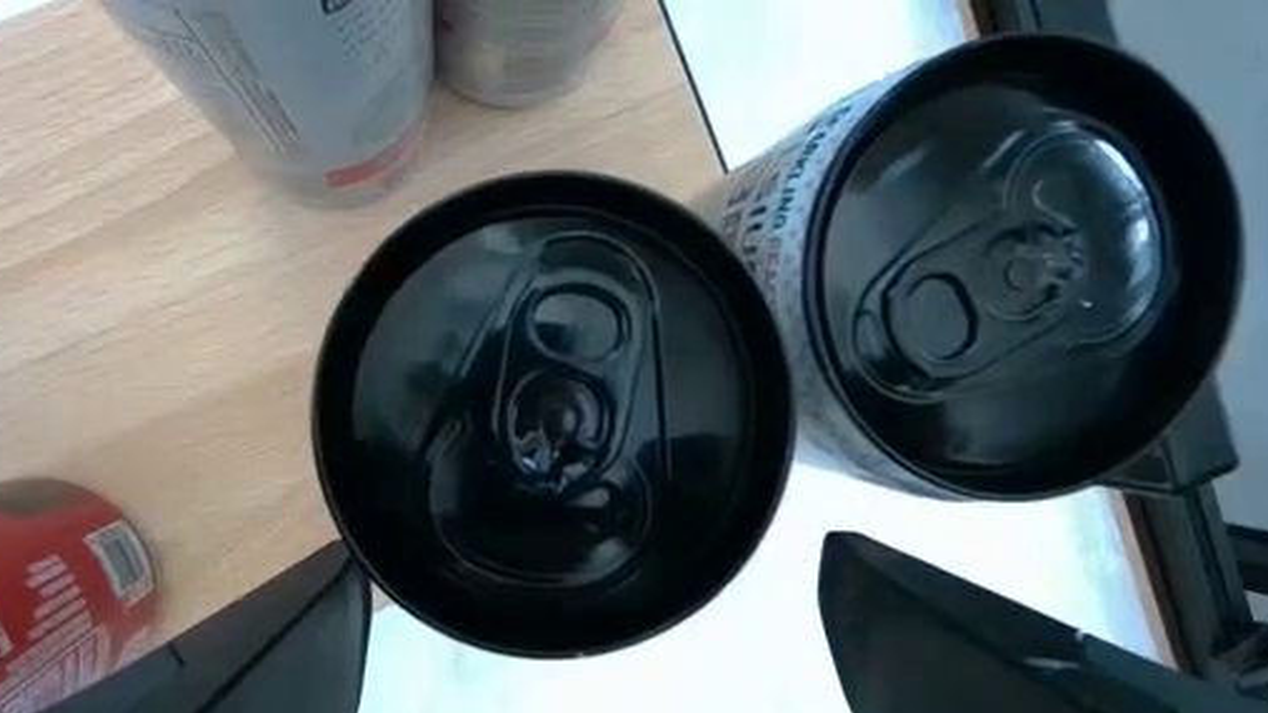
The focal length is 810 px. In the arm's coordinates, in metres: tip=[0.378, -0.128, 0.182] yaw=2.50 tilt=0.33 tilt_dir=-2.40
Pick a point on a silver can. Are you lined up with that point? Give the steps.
Silver can: pixel (303, 73)
Where the gripper would land: (596, 588)
Error right in the picture ≈ -0.044 m
Error up in the picture ≈ 0.078 m
Picture right, in the arm's axes = (cos(yaw), sin(yaw)) = (cos(2.50), sin(2.50)) = (-0.801, 0.598)
Picture up, in the arm's axes = (-sin(yaw), cos(yaw)) = (-0.598, -0.801)
Move = error right × picture right + error up × picture up = -0.044 × (-0.801, 0.598) + 0.078 × (-0.598, -0.801) = (-0.011, -0.089) m
Target = tip + move = (0.378, -0.128) + (-0.011, -0.089) = (0.367, -0.217) m
Distance to move = √((-0.011)² + (-0.089)²) = 0.090 m
Lined up (within 0.02 m)? 0.090 ≥ 0.02, so no
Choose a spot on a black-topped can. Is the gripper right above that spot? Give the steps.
Black-topped can: pixel (553, 416)
Where the gripper would land: (596, 588)
Error right in the picture ≈ -0.008 m
Error up in the picture ≈ 0.023 m
Picture right, in the arm's axes = (cos(yaw), sin(yaw)) = (cos(2.50), sin(2.50)) = (-0.801, 0.598)
Picture up, in the arm's axes = (-sin(yaw), cos(yaw)) = (-0.598, -0.801)
Move = error right × picture right + error up × picture up = -0.008 × (-0.801, 0.598) + 0.023 × (-0.598, -0.801) = (-0.007, -0.023) m
Target = tip + move = (0.378, -0.128) + (-0.007, -0.023) = (0.371, -0.151) m
Distance to move = √((-0.007)² + (-0.023)²) = 0.024 m
Lined up (within 0.02 m)? 0.024 ≥ 0.02, so no
